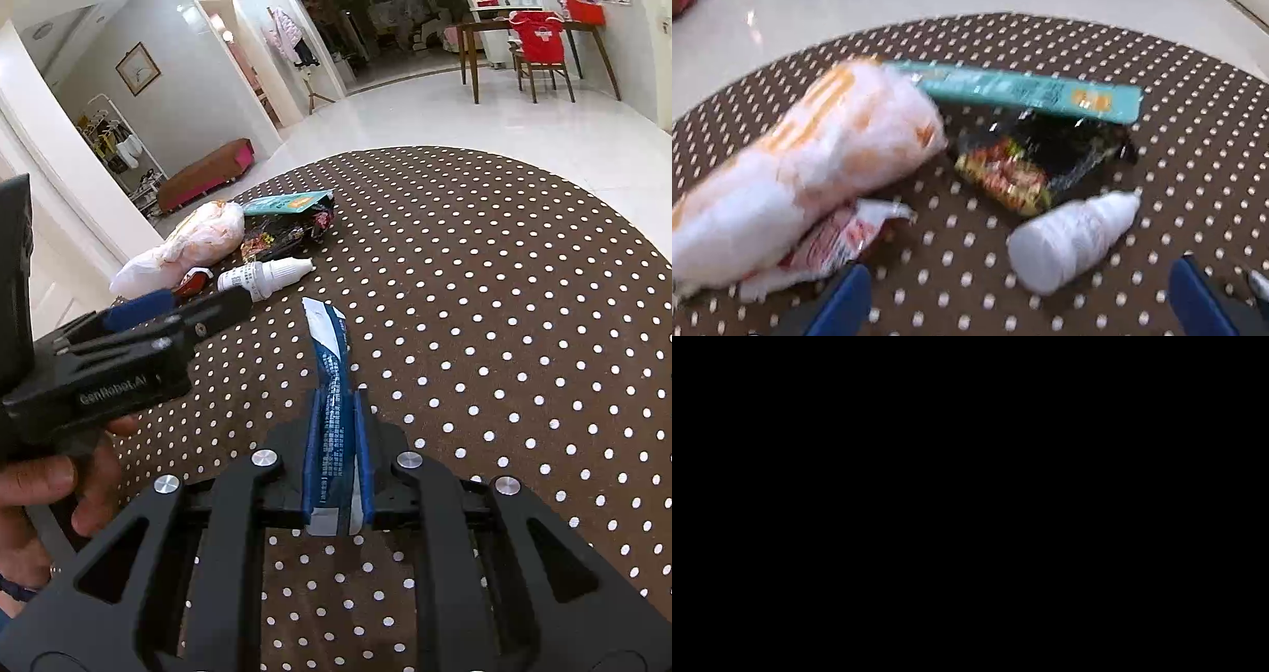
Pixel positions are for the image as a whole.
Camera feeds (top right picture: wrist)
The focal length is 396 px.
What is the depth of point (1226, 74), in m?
0.239
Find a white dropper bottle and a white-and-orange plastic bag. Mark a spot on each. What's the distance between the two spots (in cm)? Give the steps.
White dropper bottle: pixel (1072, 239), depth ≈ 13.4 cm
White-and-orange plastic bag: pixel (804, 168), depth ≈ 12.4 cm
Difference across the image ≈ 9.7 cm
Depth difference = 13.4 - 12.4 = 1.0 cm
Straight-line distance = √(difference across the image² + depth difference²) = √(9.7² + 1.0²) = 9.8 cm
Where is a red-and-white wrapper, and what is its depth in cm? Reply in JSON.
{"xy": [837, 239], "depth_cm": 13.2}
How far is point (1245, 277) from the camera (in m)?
0.142
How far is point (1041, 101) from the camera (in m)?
0.176
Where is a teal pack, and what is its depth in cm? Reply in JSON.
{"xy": [1028, 91], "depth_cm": 18.1}
